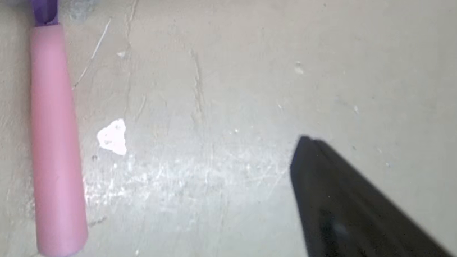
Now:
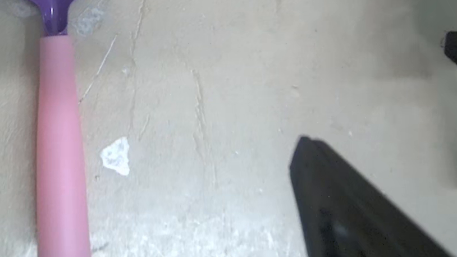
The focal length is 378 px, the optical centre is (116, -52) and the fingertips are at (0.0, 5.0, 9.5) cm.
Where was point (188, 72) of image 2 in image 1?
[186, 52]
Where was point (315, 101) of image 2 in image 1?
[320, 77]
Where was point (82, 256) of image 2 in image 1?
[78, 236]
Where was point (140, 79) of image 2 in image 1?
[136, 61]
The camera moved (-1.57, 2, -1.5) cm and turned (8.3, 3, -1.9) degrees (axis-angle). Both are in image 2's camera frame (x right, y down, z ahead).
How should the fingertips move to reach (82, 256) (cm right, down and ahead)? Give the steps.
Match in image 1: (78, 236)
Lens distortion: small
Without the rotation = (78, 236) rotated by (-8.3, -3, 1.9) degrees = (39, 335)
Parallax in y = 335 - 256 = 79 px
Pixels from centre = 335 - (-52) = 387 px
Depth = (focal length * move down - pixels from centre * move ahead) / parallax = (378 * 2 - 387 * (-1.5)) / 79 = (756 - (-580.5)) / 79 = 1336.5 / 79 = 16.9 cm
Right of the camera: about -1.5 cm
Down from the camera: about 12.9 cm
From the fingertips = (right, down, depth) - fingertips = (-1.5, 12.9, 16.9) - (0.0, 5.0, 9.5) = (-1.5, 7.9, 7.4) cm
Between the fingers? no
